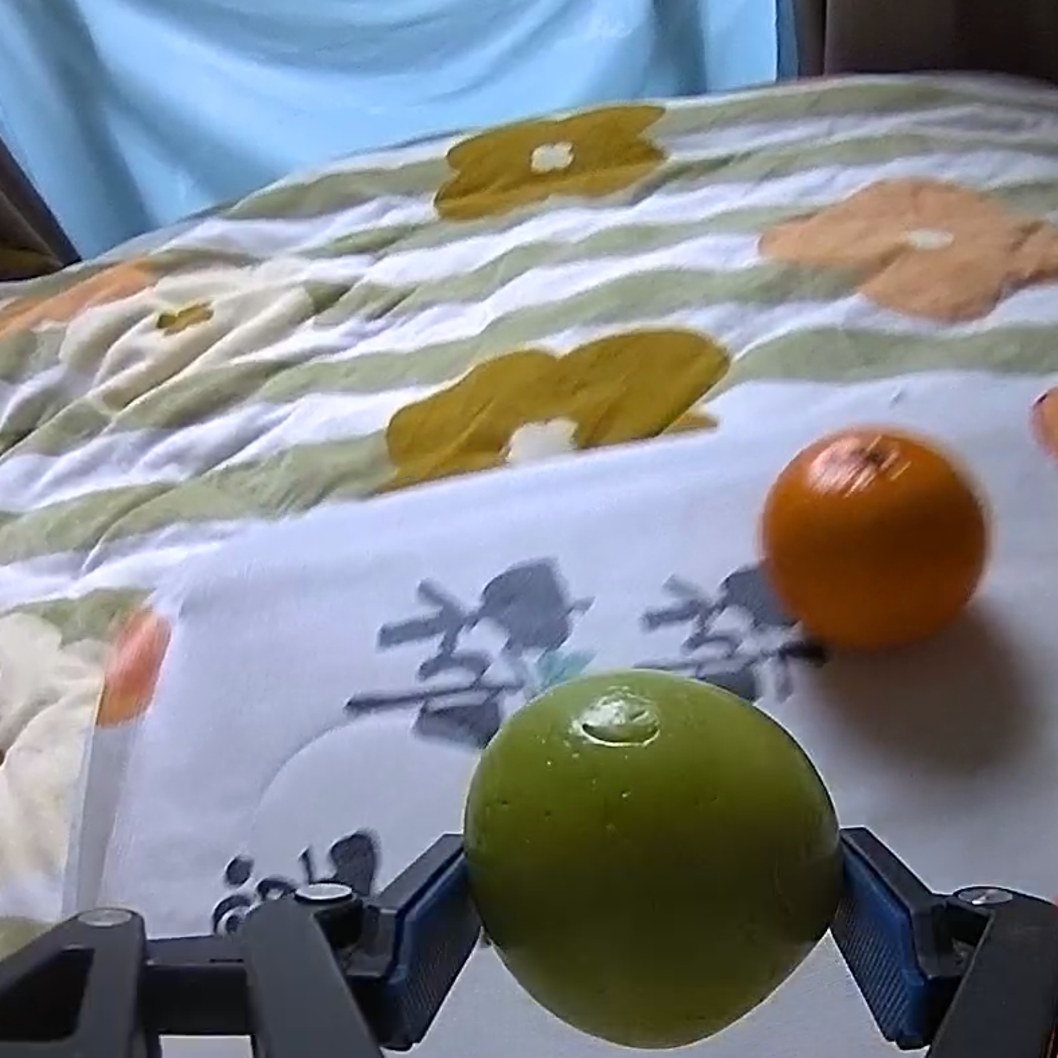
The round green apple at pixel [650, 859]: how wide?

My estimate is 5.2 cm.

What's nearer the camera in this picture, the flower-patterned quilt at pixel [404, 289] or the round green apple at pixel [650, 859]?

The round green apple is nearer.

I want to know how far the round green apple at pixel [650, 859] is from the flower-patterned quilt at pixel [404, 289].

Around 88.8 cm.

